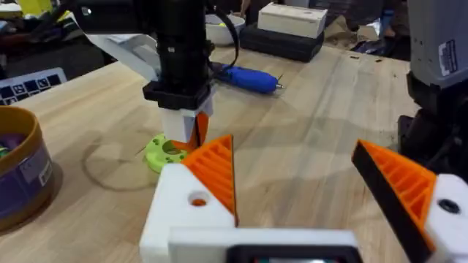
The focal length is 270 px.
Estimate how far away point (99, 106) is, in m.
0.538
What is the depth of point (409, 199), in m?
0.165
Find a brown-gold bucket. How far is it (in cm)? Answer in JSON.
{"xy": [26, 183], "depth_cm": 29.6}
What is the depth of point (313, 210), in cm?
35.1
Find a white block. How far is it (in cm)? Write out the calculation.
Pixel: (293, 20)
Edges: (259, 16), (323, 24)
Size in pixels = √((323 - 259)² + (24 - 16)²) = 64 px
Physical size ≈ 19.2 cm
Distance from the camera = focal length × physical size / size in pixels = 270 × 19.2 / 64 = 81.0 cm
